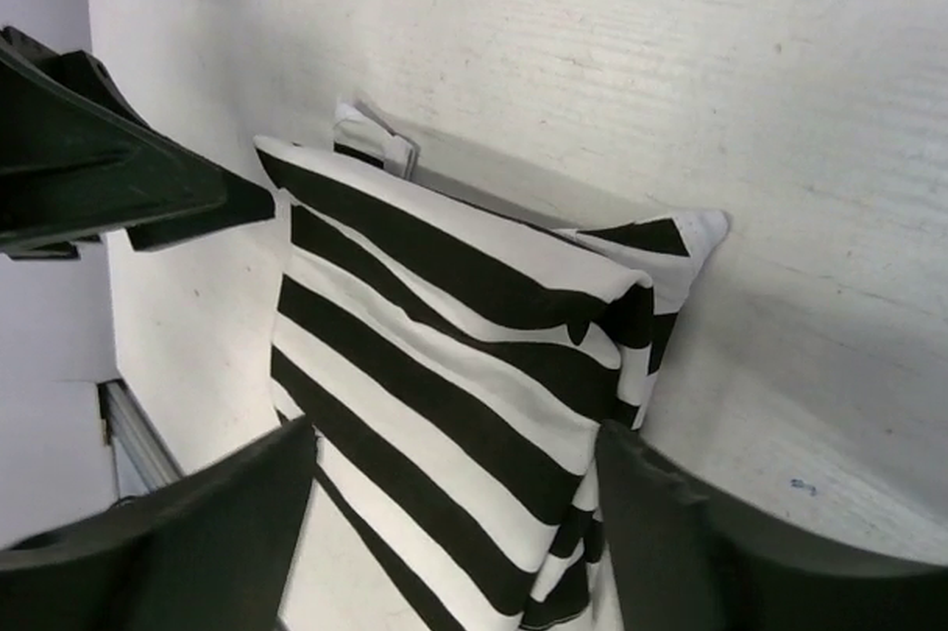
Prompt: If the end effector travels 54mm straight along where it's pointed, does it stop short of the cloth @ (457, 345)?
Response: Yes.

